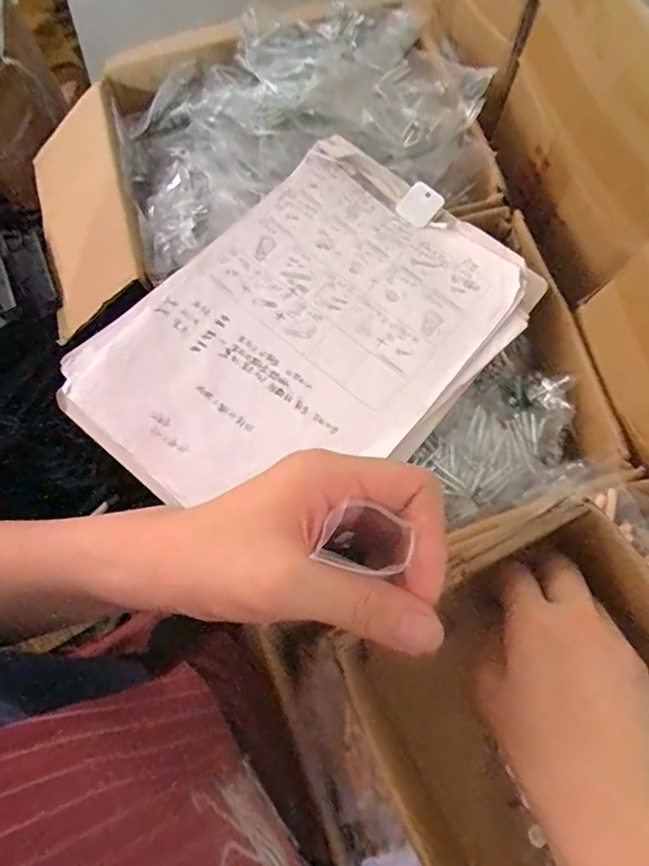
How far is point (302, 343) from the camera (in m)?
0.383
